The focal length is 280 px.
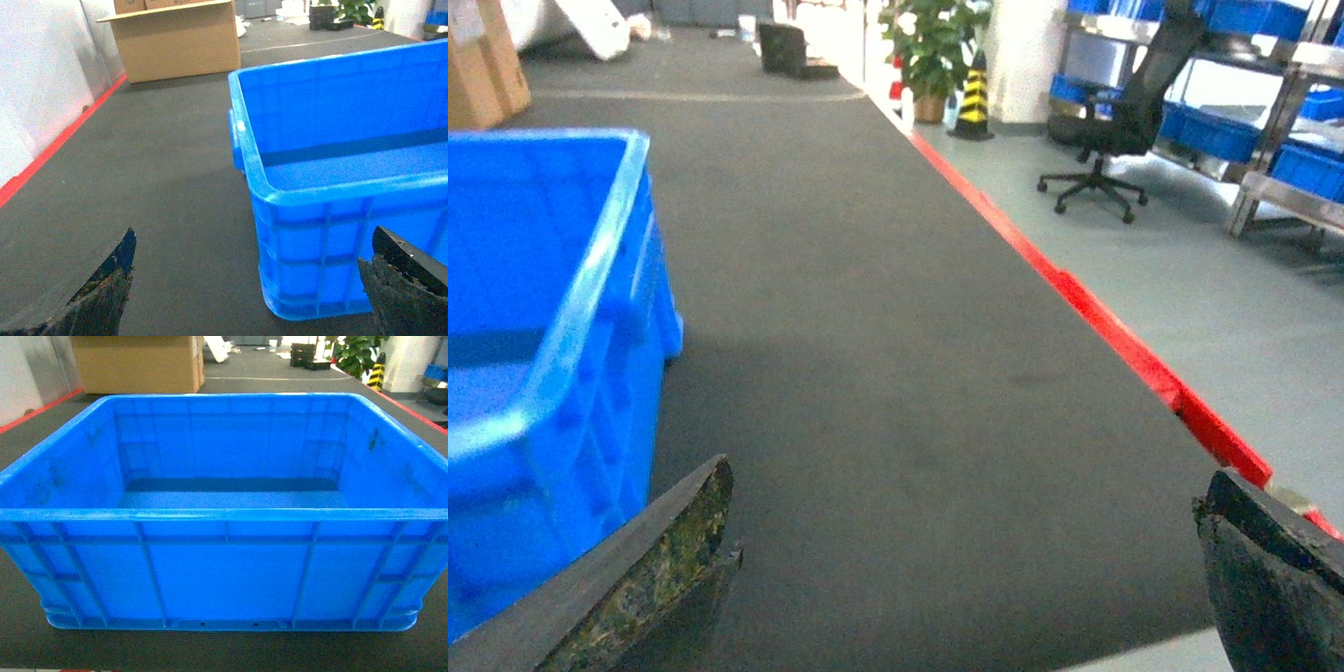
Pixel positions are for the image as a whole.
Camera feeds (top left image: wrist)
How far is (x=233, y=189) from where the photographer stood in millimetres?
483

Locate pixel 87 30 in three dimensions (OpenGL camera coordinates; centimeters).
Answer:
(-54.5, 54.9, -106.9)

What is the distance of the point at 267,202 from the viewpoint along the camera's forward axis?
192mm

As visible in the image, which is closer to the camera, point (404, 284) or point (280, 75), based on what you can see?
point (404, 284)

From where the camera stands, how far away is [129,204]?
0.493 m

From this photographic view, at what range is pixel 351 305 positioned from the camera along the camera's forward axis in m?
0.276

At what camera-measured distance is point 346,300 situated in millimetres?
271

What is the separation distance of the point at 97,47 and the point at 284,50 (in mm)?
819

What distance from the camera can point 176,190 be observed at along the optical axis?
506mm

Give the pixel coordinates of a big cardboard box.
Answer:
(178, 43)

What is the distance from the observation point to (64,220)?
1.570 feet

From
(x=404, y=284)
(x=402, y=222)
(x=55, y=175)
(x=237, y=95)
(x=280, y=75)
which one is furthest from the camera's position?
(x=55, y=175)

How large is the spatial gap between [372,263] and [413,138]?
0.512 meters

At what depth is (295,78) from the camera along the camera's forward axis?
461 mm

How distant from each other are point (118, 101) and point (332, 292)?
3.165 ft

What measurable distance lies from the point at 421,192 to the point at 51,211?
54.7 cm

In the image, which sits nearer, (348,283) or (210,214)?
(348,283)

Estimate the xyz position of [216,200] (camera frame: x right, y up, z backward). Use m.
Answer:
(-0.025, -0.041, -0.468)
